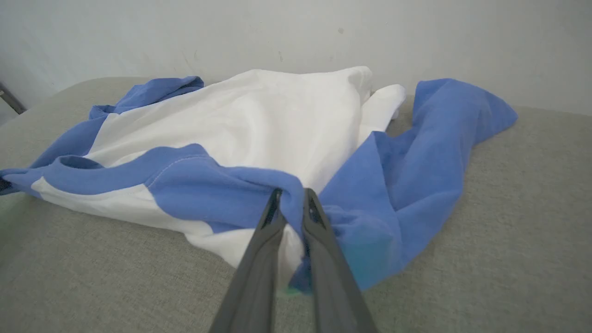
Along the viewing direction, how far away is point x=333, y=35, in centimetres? about 41.4 centimetres
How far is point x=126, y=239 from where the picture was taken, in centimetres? about 19.8 centimetres
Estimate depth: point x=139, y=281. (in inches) about 6.5 inches
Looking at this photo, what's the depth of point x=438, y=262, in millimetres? about 141 millimetres
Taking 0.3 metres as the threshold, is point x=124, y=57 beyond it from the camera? yes
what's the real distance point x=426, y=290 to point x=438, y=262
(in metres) about 0.021 metres
